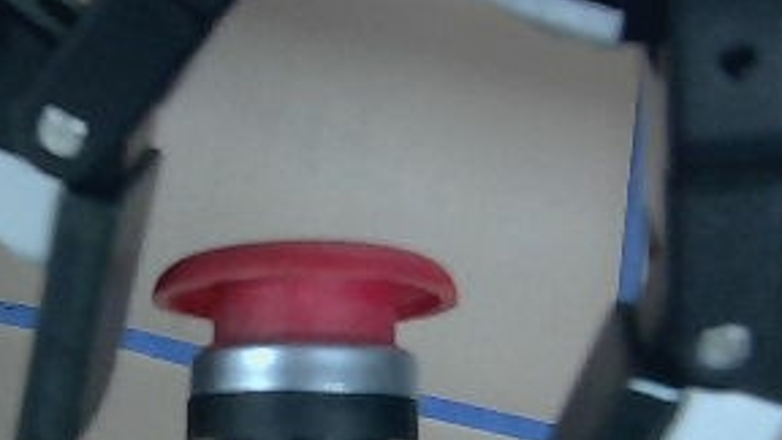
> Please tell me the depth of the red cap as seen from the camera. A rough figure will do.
0.15m
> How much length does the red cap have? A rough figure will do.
0.04m
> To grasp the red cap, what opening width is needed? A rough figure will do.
0.01m
